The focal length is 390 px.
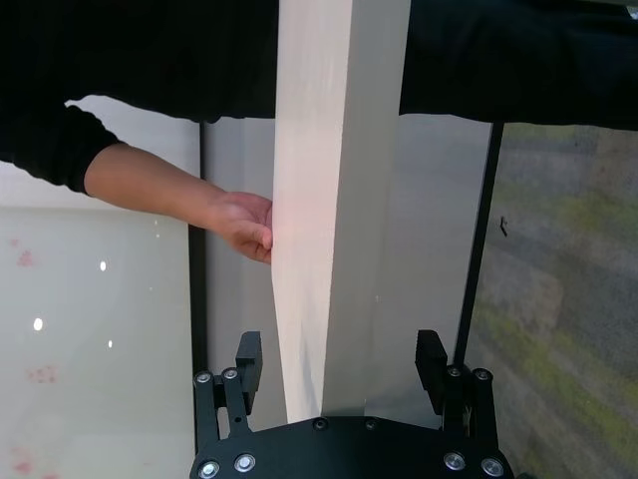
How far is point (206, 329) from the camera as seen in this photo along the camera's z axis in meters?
1.394

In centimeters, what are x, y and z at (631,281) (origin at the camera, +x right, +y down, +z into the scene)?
(70.7, 8.5, 86.4)

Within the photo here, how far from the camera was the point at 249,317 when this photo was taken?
55.29 inches

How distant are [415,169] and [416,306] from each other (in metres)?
0.523

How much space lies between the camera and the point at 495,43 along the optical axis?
1.753 feet

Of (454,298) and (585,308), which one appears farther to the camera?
(454,298)

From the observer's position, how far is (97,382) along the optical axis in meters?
1.404

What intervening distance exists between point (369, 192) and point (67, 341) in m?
1.547

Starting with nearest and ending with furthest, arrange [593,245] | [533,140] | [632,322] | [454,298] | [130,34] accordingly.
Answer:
[130,34]
[632,322]
[593,245]
[533,140]
[454,298]

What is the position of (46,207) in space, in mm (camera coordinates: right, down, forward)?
(-834, -113, 1205)

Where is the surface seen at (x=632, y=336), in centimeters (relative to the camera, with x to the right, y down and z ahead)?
(70.5, 20.6, 85.9)

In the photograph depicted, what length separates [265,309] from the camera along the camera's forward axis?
140.4 cm

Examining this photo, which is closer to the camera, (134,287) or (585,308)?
(585,308)

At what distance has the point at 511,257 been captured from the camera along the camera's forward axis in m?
1.278

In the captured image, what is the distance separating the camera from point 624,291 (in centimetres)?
88.0

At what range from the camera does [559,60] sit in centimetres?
54.0

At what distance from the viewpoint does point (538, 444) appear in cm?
113.5

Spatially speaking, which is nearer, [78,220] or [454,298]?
[78,220]

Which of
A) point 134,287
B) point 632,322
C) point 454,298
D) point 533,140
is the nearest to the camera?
point 632,322

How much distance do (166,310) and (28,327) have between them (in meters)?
0.462

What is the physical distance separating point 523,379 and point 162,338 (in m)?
1.205

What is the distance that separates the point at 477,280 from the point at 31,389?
5.488 feet

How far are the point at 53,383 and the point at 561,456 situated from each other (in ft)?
5.376
